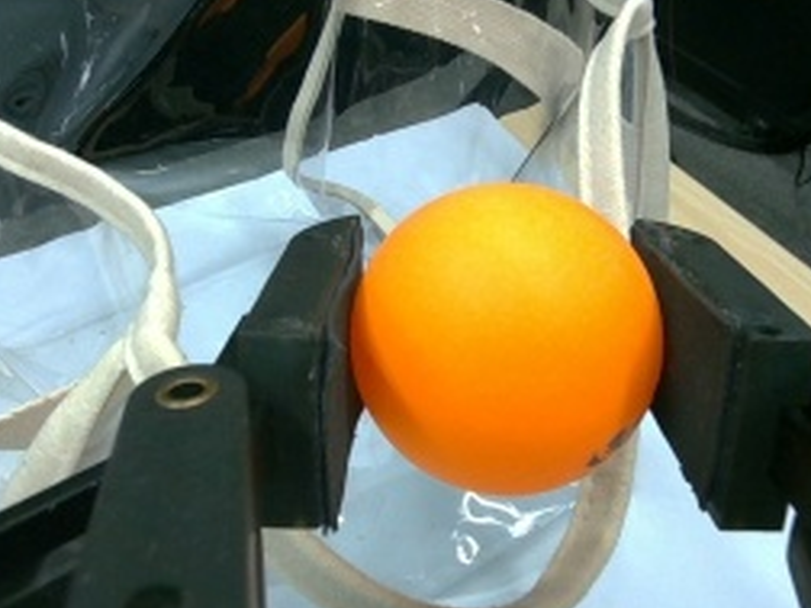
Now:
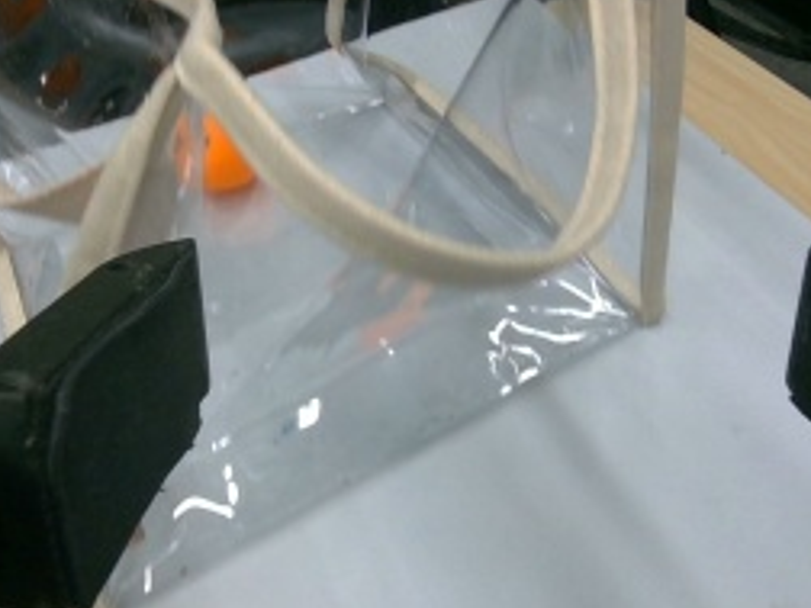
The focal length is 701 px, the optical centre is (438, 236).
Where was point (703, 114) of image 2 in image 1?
hidden
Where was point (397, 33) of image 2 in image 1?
[355, 150]
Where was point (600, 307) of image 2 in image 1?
hidden
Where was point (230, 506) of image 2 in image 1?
out of view
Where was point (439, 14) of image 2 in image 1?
[397, 132]
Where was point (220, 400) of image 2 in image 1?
hidden
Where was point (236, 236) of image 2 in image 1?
hidden
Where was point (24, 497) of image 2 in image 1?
on the gripper
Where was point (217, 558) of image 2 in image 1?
out of view
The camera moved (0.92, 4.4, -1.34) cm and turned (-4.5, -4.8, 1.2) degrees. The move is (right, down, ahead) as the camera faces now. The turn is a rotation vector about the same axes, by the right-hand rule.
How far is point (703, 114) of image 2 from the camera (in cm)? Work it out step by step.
Same point in image 1: hidden, so can't triangulate
Depth by eye ~ 42.4 cm
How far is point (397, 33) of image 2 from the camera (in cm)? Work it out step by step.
Same point in image 1: (355, 150)
Lens distortion: small
Without the rotation = (355, 150) rotated by (4.5, 4.8, -1.2) degrees = (411, 95)
Disparity in y = 95 - 33 = 62 px
Pixels from centre = 95 - 236 = -141 px
Depth = (focal length * move down - pixels from centre * move ahead) / disparity = (701 * 4.4 - (-141) * (-1.34)) / 62 = (3084.4 - 188.94) / 62 = 2895.46 / 62 = 46.7 cm
